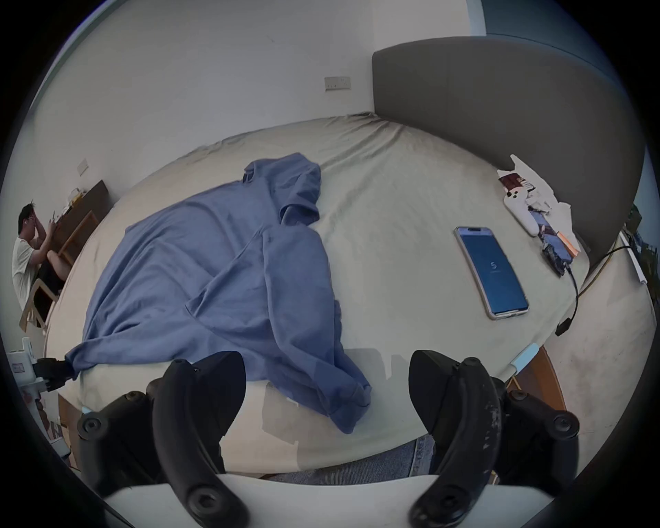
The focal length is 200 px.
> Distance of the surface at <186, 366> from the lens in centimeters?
Depth: 6.2 centimeters.
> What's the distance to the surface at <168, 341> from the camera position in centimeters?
Somewhere near 17.4 centimeters.
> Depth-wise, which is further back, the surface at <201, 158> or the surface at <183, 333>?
The surface at <201, 158> is deeper.
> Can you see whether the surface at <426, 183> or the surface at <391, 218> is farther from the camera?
It would be the surface at <426, 183>.
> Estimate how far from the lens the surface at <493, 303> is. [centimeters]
It's roughly 17.9 centimeters from the lens.
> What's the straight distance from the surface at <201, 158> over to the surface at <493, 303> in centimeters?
120.9 centimeters
